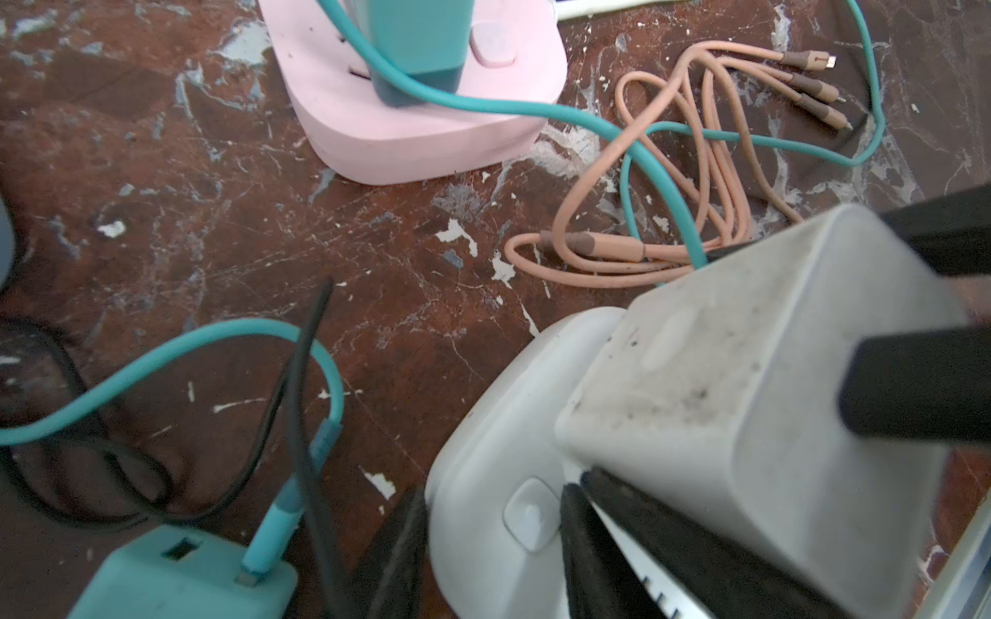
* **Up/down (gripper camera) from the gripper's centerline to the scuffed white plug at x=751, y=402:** Up
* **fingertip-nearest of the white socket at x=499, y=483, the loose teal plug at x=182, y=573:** The white socket
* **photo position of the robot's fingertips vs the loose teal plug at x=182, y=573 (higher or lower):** Higher
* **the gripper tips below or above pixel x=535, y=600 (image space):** Above
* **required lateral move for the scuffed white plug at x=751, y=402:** Right
